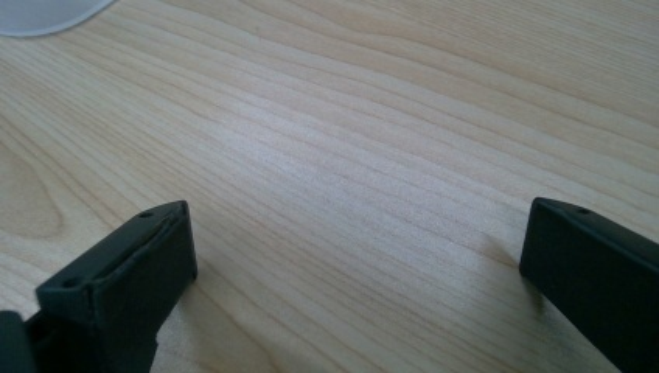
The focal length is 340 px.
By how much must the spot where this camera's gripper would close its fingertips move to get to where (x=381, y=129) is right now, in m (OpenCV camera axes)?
(0.010, -0.026, 0.007)

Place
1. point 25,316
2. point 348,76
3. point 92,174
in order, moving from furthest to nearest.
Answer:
point 348,76
point 92,174
point 25,316

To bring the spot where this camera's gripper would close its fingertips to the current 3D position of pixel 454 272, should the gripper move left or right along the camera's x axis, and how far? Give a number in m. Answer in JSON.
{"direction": "right", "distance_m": 0.027}

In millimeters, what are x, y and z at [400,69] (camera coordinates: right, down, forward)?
(28, -46, 133)

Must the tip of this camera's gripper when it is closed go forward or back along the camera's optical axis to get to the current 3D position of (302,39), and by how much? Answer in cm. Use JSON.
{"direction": "forward", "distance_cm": 2.7}

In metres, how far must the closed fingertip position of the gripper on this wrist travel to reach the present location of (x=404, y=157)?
0.02

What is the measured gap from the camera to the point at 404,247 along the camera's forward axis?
100 millimetres

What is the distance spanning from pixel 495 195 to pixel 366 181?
0.04 meters

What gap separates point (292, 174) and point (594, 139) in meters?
0.11

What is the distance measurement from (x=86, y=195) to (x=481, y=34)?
16.0 centimetres

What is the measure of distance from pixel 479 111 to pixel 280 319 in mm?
99

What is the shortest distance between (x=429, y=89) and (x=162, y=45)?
109 mm

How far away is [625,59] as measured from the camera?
0.443 feet

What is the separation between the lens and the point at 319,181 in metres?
0.11

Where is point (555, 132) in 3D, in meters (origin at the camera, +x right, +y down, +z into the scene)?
(0.081, -0.019, 0.119)

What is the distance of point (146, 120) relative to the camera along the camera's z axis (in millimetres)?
121

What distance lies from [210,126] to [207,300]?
0.196 ft

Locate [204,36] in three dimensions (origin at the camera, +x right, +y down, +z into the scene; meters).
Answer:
(-0.052, -0.063, 0.140)

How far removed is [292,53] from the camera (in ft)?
0.45

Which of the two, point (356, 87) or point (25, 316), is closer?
point (25, 316)

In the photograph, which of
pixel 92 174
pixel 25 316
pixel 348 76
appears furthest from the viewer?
pixel 348 76

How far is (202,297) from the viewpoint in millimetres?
93

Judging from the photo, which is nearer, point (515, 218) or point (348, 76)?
point (515, 218)

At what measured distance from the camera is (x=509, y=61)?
0.442ft

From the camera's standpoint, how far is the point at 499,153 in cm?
11.5

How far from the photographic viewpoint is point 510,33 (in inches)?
5.59

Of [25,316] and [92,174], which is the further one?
[92,174]
